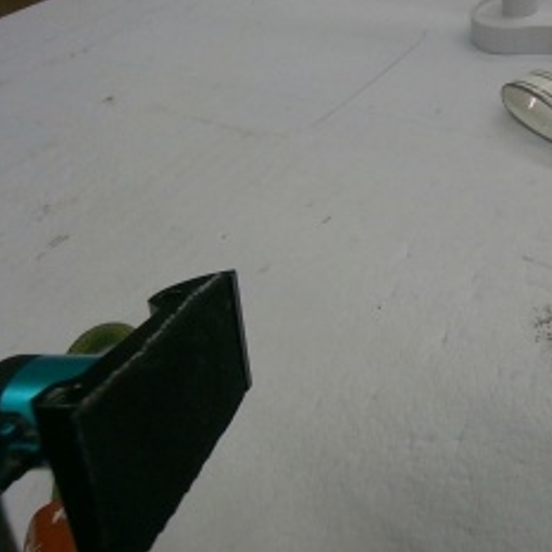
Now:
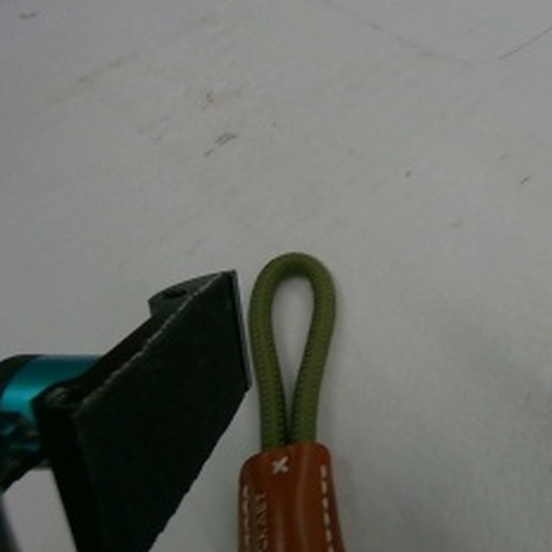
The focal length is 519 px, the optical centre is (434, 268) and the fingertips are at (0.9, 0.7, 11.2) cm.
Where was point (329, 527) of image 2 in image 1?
out of view
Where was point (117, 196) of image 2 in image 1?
out of view
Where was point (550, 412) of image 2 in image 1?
[338, 411]
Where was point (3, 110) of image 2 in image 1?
out of view
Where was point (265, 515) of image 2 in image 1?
out of view
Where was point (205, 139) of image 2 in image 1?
[38, 245]
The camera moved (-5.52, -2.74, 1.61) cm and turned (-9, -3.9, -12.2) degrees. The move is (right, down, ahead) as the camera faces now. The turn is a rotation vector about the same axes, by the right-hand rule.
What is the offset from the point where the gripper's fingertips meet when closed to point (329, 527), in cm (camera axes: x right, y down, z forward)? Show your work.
Same point in image 1: out of view, so can't triangulate
Estimated depth ≈ 11.9 cm
Right of the camera = (x − centre x) × depth ÷ focal length = (329 − 434) × 11.9 ÷ 519 = -2.4 cm
Down from the camera = (y − centre y) × depth ÷ focal length = (527 − 268) × 11.9 ÷ 519 = 5.9 cm
Offset = (right, down, depth) − fingertips = (-2.4, 5.9, 11.9) − (0.9, 0.7, 11.2) = (-3.3, 5.2, 0.7) cm
Is that point where the fingertips would close? no
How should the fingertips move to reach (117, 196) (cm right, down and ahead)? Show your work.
Same point in image 1: out of view, so can't triangulate
Estimated depth ≈ 20.1 cm
Right of the camera = (x − centre x) × depth ÷ focal length = (117 − 434) × 20.1 ÷ 519 = -12.3 cm
Down from the camera = (y − centre y) × depth ÷ focal length = (196 − 268) × 20.1 ÷ 519 = -2.8 cm
Offset = (right, down, depth) − fingertips = (-12.3, -2.8, 20.1) − (0.9, 0.7, 11.2) = (-13.2, -3.5, 8.9) cm
Is that point where the fingertips would close? no
